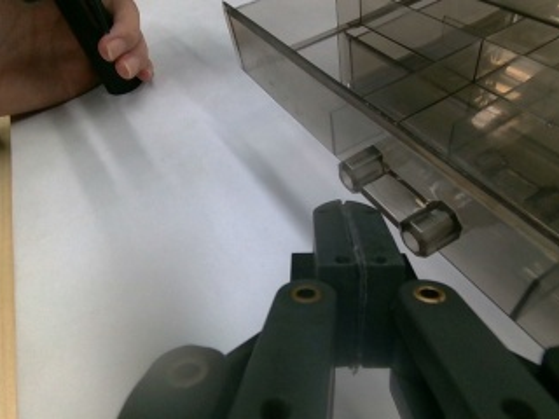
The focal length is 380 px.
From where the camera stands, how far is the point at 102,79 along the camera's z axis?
258 mm

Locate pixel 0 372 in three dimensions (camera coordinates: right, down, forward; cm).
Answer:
(-11.5, 6.8, 16.5)

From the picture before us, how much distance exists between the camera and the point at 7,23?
0.744 feet

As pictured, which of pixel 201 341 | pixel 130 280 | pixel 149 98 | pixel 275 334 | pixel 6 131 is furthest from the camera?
pixel 6 131

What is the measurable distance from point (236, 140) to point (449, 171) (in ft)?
0.484

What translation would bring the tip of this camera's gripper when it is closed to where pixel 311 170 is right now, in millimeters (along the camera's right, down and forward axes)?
(-2, -27, 69)

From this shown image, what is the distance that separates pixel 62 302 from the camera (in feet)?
0.529

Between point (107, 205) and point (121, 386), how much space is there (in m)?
0.093

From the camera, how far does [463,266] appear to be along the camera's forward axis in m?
0.083

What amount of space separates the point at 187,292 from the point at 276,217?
0.048 metres

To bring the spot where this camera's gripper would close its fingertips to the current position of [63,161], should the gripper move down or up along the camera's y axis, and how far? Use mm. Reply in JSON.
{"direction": "up", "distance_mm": 36}

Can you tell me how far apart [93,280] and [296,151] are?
0.108 m

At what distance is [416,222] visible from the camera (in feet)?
0.263

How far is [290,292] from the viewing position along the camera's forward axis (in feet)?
0.233

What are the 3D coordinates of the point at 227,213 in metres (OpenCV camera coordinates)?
(-0.023, 0.002, 0.174)

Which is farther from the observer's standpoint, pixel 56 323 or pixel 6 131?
pixel 6 131

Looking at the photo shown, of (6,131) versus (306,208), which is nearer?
(306,208)

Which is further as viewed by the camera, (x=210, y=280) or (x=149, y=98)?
(x=149, y=98)

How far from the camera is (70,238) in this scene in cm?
18.4

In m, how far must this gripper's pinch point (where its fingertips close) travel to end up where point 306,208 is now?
0.056

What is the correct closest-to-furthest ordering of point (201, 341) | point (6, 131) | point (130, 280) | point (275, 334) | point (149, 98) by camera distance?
point (275, 334) < point (201, 341) < point (130, 280) < point (149, 98) < point (6, 131)

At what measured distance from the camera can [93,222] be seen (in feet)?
0.616

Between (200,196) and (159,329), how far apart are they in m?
0.065

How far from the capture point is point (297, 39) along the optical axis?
0.175 m

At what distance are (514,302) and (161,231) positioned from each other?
144 mm

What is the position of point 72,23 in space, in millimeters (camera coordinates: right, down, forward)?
(-121, -110, 232)

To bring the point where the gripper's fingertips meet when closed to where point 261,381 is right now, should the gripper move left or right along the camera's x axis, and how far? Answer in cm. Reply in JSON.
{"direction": "left", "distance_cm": 2.0}
